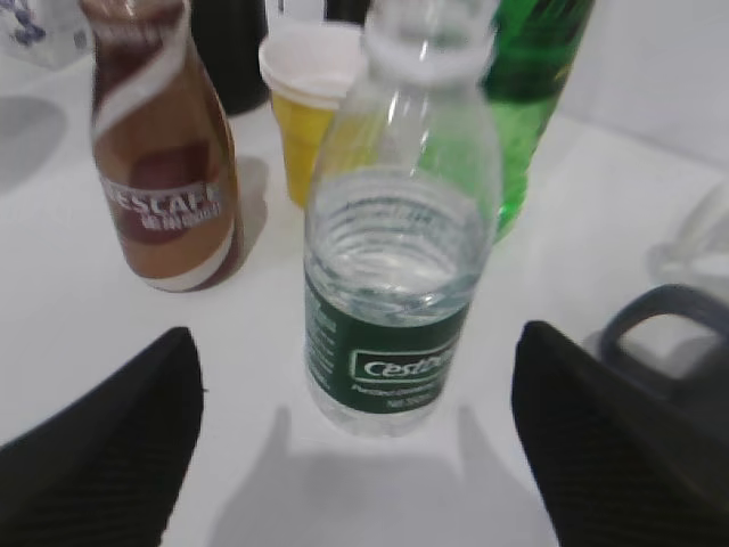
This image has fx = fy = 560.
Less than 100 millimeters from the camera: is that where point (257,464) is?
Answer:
no
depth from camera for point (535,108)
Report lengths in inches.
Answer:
9.5
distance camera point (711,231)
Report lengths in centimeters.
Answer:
25.0
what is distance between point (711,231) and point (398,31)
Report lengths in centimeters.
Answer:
19.9
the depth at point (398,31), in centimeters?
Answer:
12.0
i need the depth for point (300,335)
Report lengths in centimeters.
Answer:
23.4
